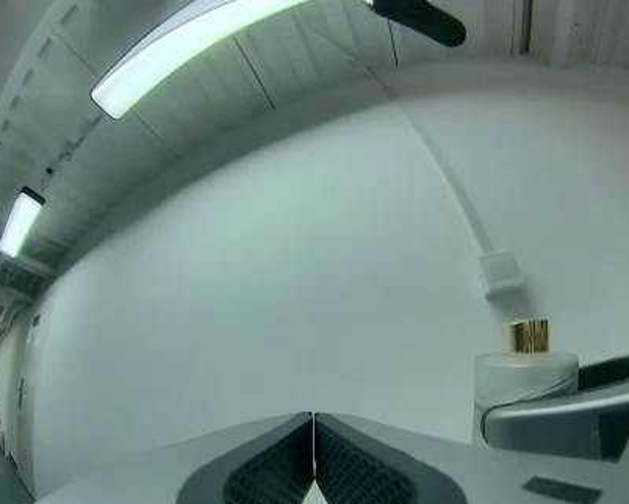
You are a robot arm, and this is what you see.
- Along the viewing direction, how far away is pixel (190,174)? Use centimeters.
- 129.8 centimeters from the camera.
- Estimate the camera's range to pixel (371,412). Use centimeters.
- Roughly 40.9 centimeters from the viewpoint.
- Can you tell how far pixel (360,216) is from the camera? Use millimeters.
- 692 millimeters, roughly.
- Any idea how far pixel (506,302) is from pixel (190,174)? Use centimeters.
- Estimated: 153.8 centimeters.
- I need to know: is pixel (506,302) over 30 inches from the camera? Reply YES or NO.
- NO
